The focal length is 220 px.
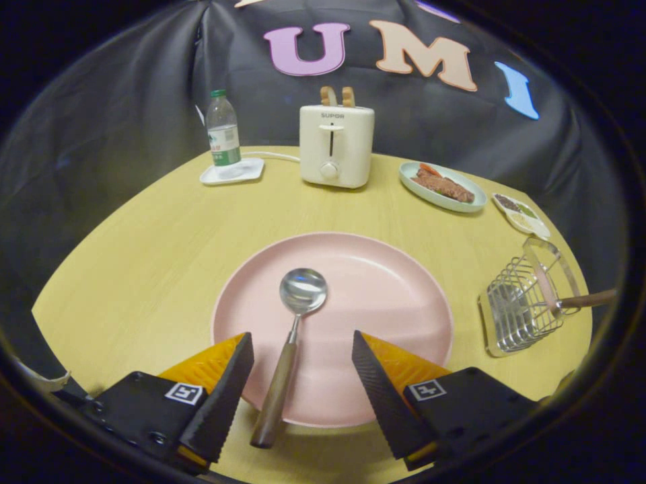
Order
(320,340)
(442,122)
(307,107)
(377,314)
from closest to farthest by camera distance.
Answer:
(320,340) < (377,314) < (307,107) < (442,122)

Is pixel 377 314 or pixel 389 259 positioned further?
pixel 389 259

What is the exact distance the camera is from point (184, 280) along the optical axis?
8.93 inches

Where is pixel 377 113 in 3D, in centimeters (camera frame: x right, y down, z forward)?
(17.8, -46.0, 56.5)

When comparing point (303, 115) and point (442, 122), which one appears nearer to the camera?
point (303, 115)

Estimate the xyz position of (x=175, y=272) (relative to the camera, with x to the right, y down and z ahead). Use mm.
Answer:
(-188, 44, 235)

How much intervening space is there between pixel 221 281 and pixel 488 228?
453mm

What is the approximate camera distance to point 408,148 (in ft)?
2.050

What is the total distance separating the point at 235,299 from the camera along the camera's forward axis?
18.7 cm

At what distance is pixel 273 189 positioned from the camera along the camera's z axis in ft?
1.301

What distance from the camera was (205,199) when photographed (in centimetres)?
37.1

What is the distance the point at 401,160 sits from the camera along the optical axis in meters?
0.555

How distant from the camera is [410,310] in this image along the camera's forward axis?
198 millimetres

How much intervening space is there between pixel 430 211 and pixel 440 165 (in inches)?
16.36

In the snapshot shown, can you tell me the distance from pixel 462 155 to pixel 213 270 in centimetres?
78.7

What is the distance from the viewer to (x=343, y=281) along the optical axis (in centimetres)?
22.8

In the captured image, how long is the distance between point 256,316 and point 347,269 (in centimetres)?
11.3

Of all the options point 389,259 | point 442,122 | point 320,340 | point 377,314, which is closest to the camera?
point 320,340

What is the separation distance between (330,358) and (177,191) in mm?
483

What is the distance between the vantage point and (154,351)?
0.149 m

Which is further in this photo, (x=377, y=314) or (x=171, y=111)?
(x=171, y=111)

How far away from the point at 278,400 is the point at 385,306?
0.468 ft

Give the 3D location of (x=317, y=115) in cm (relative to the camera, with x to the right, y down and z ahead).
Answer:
(-0.5, -23.5, 30.0)
